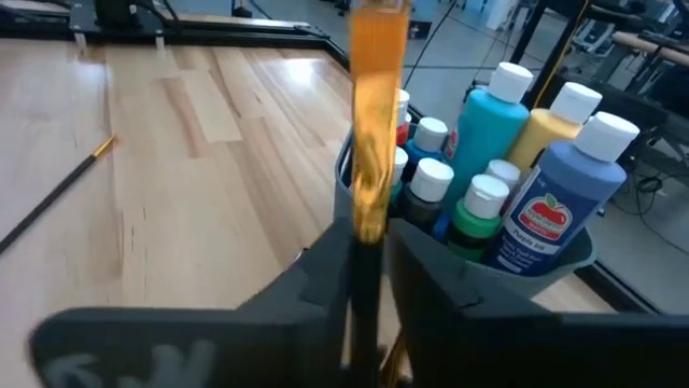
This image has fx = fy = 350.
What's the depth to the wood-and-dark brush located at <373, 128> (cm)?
8.3 cm from the camera.
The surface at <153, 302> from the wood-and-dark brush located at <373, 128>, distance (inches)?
About 8.9 in.
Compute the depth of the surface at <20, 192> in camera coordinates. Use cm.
I'd say 28.5 cm.
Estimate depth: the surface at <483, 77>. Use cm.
The camera is 344.5 cm from the surface at <483, 77>.
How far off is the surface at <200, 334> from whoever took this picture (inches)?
The depth is 1.3 in.
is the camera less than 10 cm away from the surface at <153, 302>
Nope
